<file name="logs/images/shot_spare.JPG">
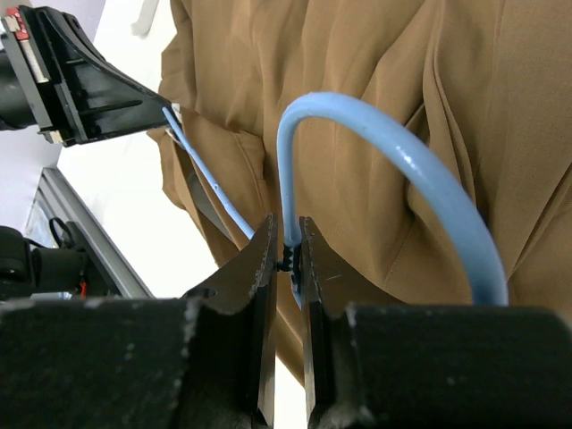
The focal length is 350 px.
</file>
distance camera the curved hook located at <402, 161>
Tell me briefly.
I'd estimate 3.1 in.

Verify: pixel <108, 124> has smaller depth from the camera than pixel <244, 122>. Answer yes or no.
yes

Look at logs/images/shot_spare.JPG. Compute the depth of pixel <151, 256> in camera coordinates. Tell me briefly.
The camera is 16.2 in from pixel <151, 256>.

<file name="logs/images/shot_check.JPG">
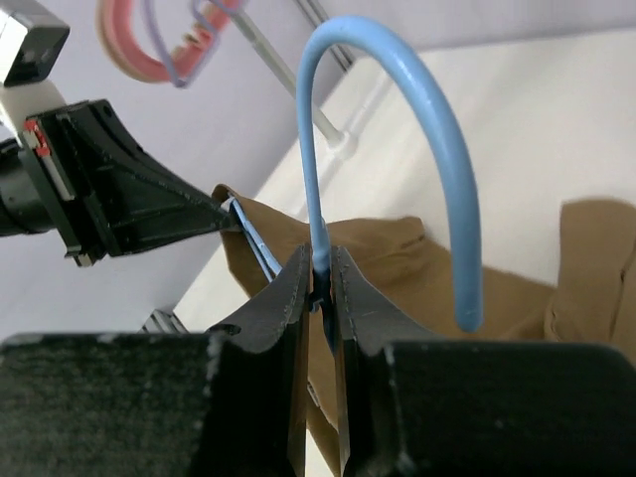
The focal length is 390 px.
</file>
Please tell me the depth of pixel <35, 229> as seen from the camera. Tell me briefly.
Pixel <35, 229> sits about 10.8 in away.

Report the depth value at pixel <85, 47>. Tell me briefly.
Maybe 26.6 in.

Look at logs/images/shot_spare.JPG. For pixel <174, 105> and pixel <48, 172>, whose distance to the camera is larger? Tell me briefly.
Probably pixel <48, 172>.

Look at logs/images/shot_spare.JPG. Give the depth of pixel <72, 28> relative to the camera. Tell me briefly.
About 11.6 in.

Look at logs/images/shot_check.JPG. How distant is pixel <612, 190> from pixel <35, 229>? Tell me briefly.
Estimated: 21.8 in.

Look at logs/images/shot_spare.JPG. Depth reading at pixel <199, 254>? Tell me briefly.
14.4 in from the camera.

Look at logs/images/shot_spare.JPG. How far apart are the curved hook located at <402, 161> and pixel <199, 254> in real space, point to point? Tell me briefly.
Around 12.3 in, point to point.

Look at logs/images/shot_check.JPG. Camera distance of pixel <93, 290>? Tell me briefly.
Roughly 30.3 in.

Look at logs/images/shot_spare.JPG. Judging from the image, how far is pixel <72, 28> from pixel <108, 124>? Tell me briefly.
3.1 in or so.

